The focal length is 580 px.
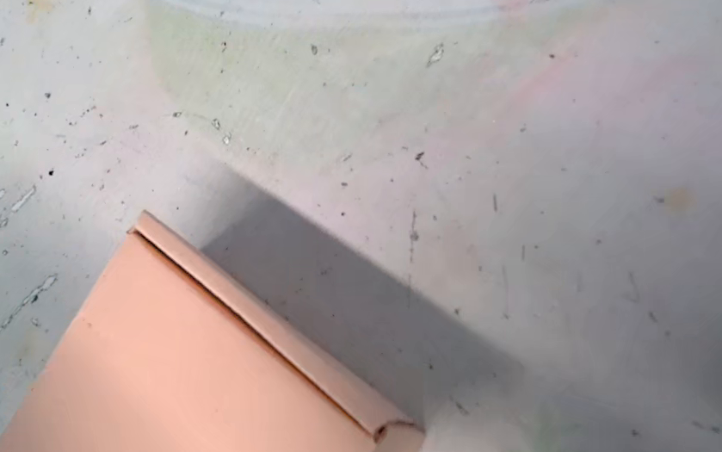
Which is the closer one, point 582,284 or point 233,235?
point 582,284

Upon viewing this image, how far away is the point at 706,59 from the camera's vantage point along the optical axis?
197 millimetres

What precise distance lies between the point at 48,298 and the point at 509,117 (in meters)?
0.197

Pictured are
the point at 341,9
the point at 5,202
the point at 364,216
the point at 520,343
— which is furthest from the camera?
the point at 5,202

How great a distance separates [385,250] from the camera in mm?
205

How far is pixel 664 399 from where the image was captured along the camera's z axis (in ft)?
0.577

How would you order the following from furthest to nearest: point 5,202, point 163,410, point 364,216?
point 5,202
point 364,216
point 163,410

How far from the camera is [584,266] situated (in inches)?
7.45

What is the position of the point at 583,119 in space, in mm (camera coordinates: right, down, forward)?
(66, -31, 200)

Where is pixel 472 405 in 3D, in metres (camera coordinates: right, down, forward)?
(0.030, 0.050, 0.186)

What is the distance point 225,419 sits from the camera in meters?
0.155

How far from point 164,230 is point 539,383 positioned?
119mm

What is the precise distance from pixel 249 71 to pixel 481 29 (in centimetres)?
9.0

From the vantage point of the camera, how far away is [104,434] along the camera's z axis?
164 millimetres

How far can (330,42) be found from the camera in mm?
232

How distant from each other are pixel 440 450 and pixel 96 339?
0.110 m

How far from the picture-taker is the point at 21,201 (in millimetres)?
254

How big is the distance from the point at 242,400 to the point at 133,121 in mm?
146

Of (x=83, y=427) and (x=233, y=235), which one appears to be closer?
(x=83, y=427)

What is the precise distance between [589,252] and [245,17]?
0.517ft

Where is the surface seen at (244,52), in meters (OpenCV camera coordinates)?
(-0.051, -0.069, 0.242)

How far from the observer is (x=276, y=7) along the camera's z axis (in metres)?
0.243

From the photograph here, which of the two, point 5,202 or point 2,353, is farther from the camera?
point 5,202
